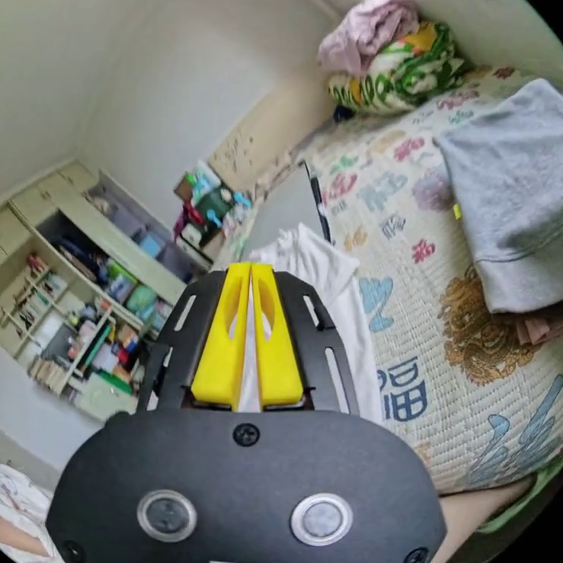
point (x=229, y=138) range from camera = 2.25 m.
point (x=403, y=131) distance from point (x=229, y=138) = 2.18 m.
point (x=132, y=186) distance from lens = 2.74 m.
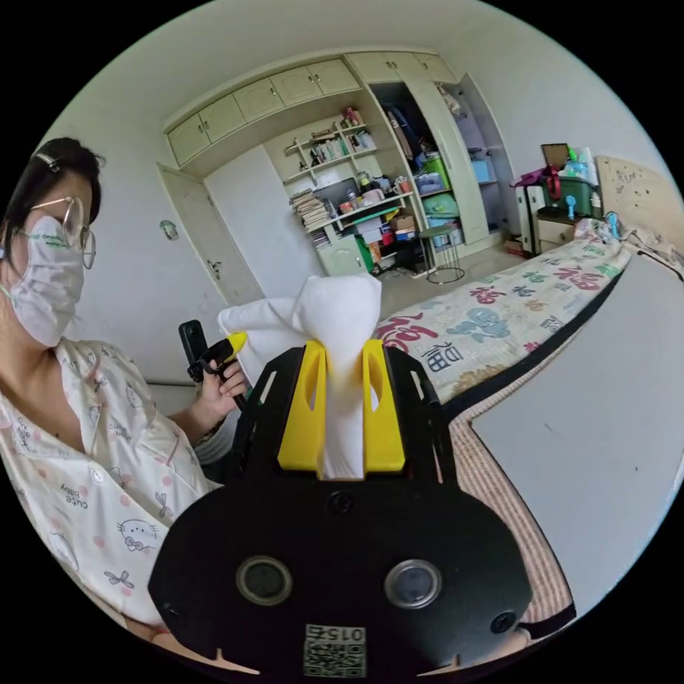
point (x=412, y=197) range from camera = 2.22 m.
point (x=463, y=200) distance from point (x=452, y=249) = 0.74 m.
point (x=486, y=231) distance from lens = 2.44 m.
